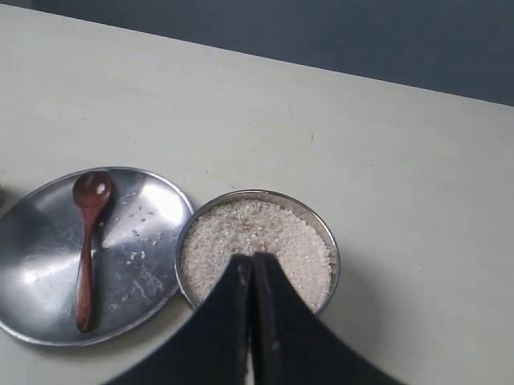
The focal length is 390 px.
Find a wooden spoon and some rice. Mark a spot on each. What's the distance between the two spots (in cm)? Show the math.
Wooden spoon: at (91, 188), depth ≈ 43.6 cm
Rice: at (243, 226), depth ≈ 36.9 cm
Gap in the image plane ≈ 17.2 cm
Depth gap = 43.6 − 36.9 = 6.7 cm
Distance = √(gap in the image plane² + depth gap²) = √(17.2² + 6.7²) = 18.5 cm
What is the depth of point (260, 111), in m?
0.575
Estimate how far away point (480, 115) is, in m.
0.598
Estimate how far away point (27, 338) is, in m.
0.325
